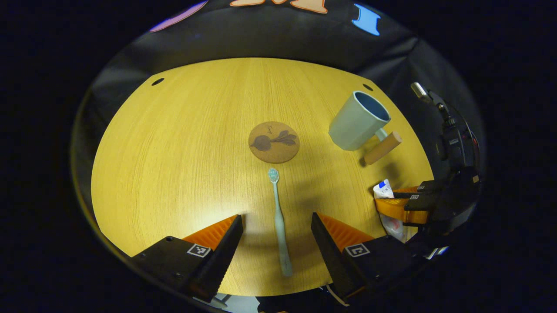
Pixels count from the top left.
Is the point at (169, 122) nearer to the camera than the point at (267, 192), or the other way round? point at (267, 192)
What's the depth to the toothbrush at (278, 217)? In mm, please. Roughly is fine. 157
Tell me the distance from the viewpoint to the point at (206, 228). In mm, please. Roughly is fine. 102
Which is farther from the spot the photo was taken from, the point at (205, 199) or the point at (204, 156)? point at (204, 156)
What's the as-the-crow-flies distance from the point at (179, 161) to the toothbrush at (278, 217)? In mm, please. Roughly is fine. 174
